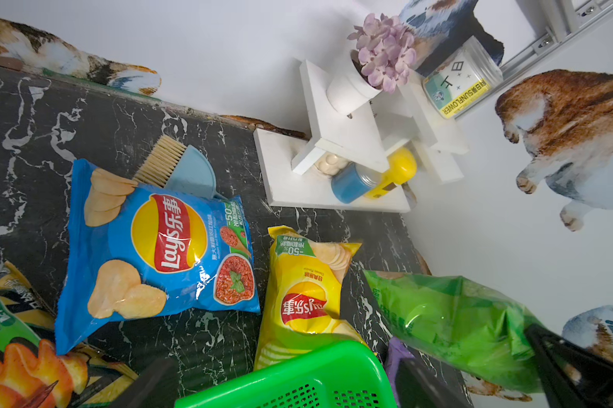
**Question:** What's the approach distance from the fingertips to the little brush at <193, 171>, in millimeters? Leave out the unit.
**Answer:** 329

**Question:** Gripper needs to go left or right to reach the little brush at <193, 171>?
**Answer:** left

